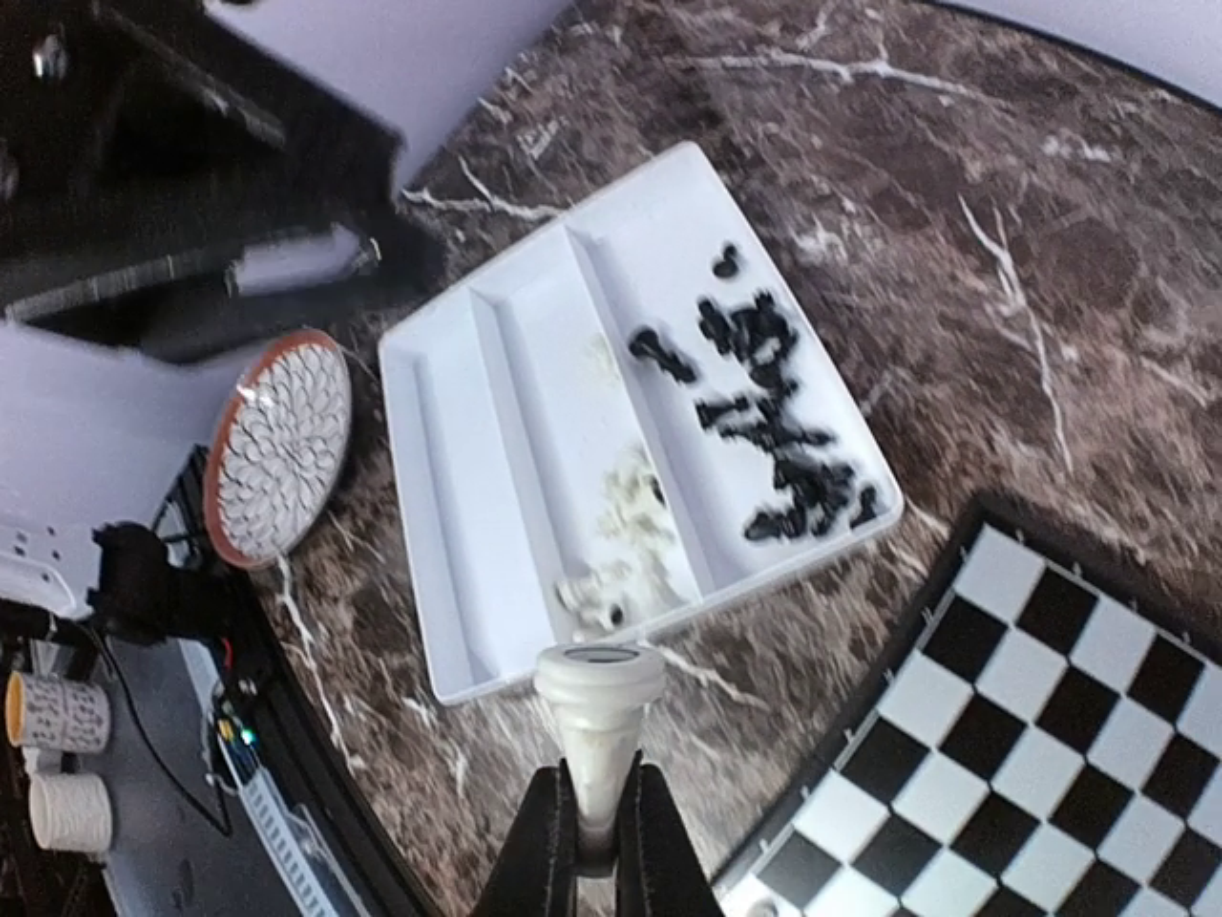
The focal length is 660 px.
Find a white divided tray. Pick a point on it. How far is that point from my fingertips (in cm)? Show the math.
Where the fingertips would meet: at (596, 792), depth ≈ 9.4 cm
White divided tray: at (527, 419), depth ≈ 41.3 cm
Ahead = object depth − fingertip depth = 41.3 − 9.4 = 31.9 cm
Right of the fingertips ≈ -4.2 cm
Down from the fingertips ≈ -7.8 cm
Straight-line distance = √(ahead² + right² + down²) = √(31.9² + (-4.2)² + (-7.8)²) = 33.1 cm
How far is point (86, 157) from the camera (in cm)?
8.3
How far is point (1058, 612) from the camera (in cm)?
22.8
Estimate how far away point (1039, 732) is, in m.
0.22
